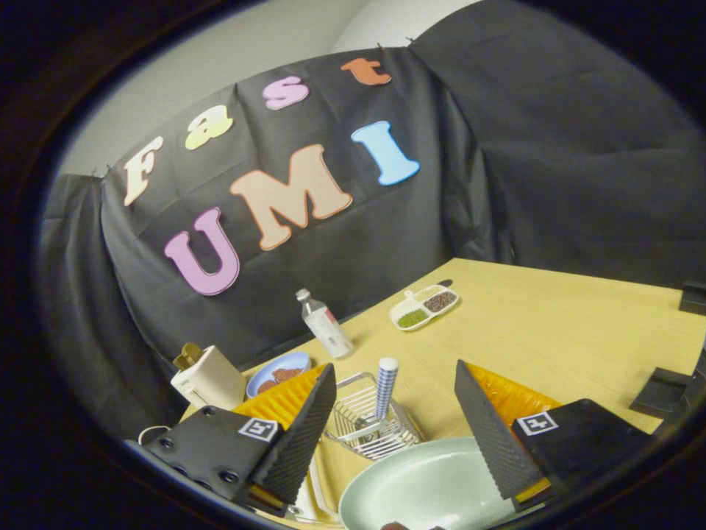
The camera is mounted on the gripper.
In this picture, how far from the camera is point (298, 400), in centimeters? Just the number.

9.7

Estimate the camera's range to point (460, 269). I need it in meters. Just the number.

0.645

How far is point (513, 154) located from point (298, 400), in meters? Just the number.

1.028

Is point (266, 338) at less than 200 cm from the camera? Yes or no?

Yes

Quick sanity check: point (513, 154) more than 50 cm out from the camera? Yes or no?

Yes

